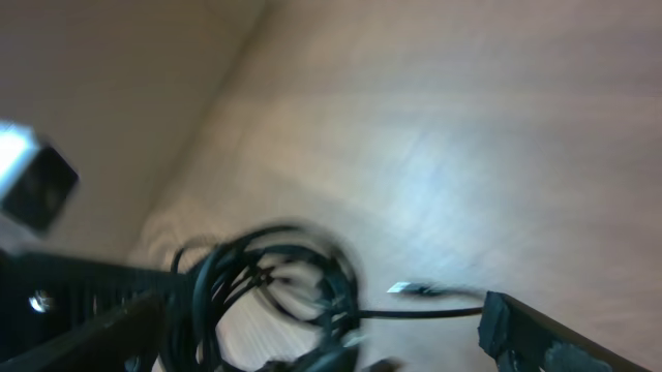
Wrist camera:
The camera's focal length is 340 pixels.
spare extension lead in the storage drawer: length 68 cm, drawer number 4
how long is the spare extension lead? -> The spare extension lead is 68 cm long.
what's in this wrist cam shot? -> A blurry close-up of a coiled bundle of black cable near dark gripper parts, over a brownish wood-look surface with a plain wall-like area at the upper left.
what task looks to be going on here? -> Probably handling a coiled black cable
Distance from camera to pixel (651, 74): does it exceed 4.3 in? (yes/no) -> Yes.
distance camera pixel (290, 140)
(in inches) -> 19.2 in.
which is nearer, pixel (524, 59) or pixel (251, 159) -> Pixel (524, 59).
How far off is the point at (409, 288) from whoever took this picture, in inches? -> 10.6 in.
